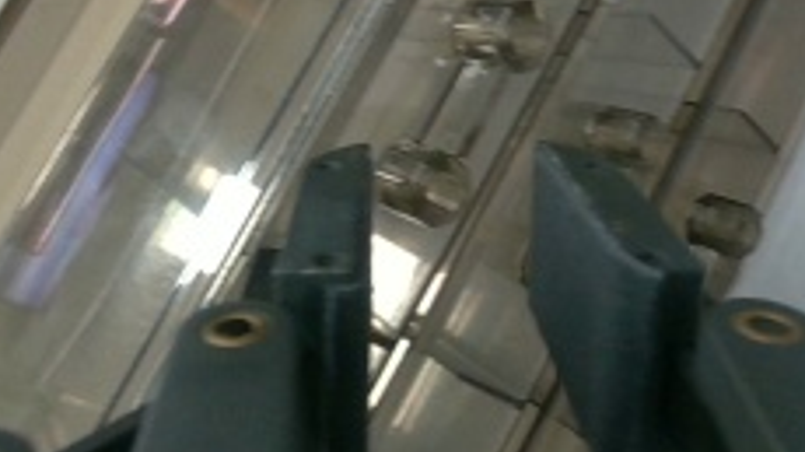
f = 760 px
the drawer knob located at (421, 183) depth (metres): 0.096
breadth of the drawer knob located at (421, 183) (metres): 0.011
